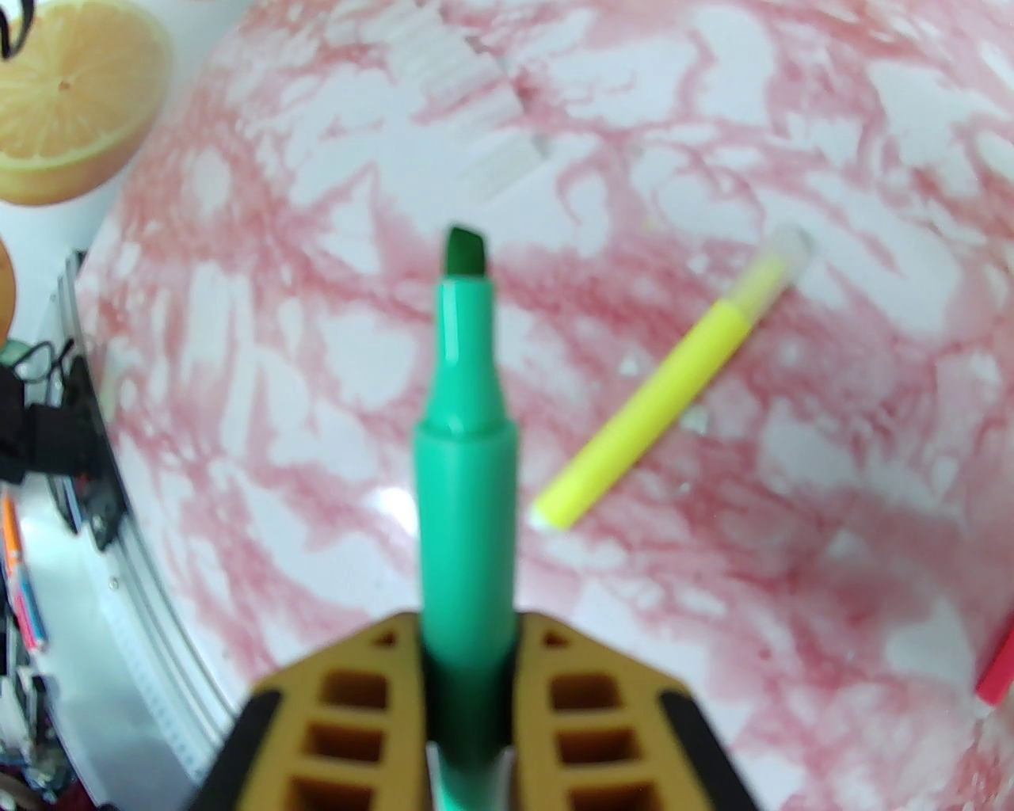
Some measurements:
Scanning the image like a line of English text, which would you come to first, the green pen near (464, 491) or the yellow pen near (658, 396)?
the green pen
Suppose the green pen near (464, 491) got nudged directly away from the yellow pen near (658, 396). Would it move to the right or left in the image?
left
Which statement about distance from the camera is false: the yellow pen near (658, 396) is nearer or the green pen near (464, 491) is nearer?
the yellow pen is nearer
